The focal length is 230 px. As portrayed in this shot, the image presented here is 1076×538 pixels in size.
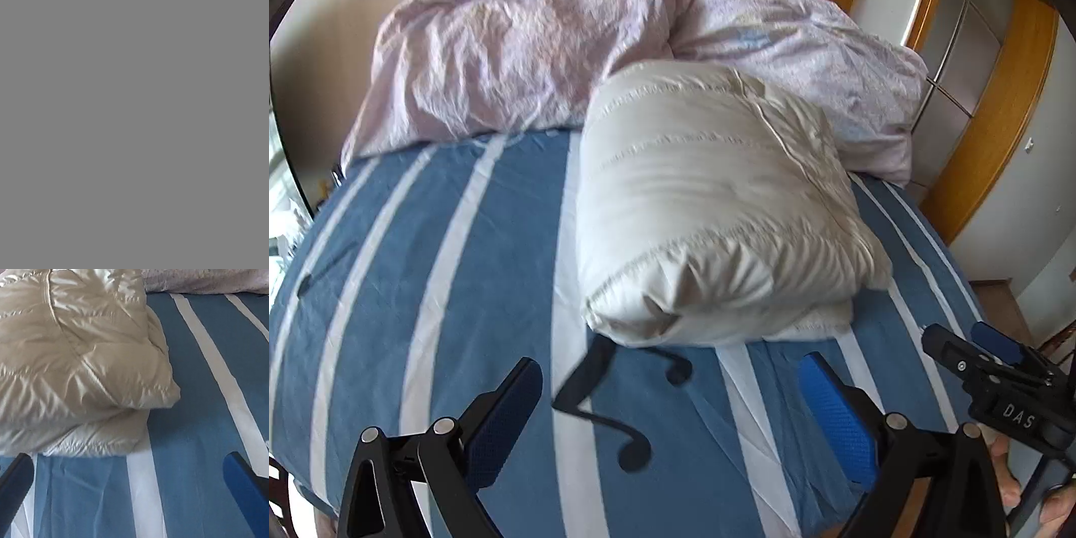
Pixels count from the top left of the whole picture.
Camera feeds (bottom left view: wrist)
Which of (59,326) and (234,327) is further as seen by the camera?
(234,327)

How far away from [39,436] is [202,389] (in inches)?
8.12

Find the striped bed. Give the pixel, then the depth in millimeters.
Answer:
(243,410), 267 millimeters

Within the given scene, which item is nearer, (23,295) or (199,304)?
(23,295)

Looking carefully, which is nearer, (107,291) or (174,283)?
(107,291)

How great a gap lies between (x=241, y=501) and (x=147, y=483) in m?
0.143

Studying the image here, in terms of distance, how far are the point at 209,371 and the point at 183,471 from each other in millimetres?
153

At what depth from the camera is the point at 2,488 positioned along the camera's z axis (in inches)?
3.08

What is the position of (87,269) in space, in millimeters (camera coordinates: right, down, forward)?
(-62, -175, 262)

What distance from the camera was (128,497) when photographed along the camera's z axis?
21.6cm

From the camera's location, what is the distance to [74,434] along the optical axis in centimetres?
22.3

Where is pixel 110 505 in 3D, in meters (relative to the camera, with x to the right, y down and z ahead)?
(-0.023, 0.101, 0.212)

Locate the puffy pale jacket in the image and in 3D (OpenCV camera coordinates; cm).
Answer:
(55,356), at (-6.8, -4.0, 18.8)

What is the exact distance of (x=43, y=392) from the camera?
0.578 ft

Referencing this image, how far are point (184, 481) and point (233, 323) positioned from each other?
30.9 cm

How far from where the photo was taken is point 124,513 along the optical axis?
0.675 ft

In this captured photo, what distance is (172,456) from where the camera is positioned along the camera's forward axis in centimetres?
24.0

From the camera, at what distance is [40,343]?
191mm

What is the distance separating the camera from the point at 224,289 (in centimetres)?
44.7
